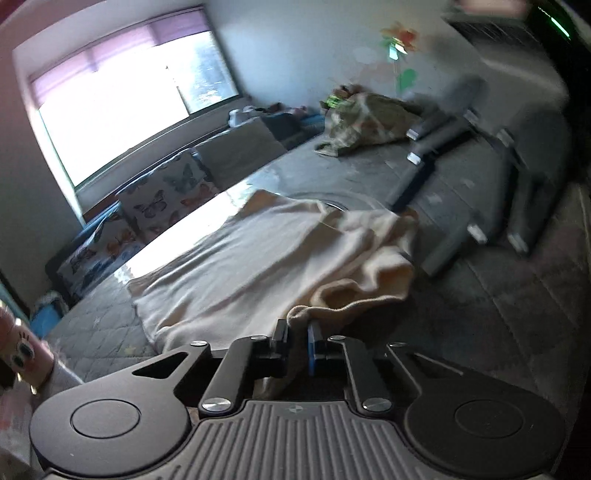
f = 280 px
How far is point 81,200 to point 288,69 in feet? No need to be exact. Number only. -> 7
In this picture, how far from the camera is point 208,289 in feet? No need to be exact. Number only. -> 1
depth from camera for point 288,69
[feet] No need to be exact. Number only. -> 7
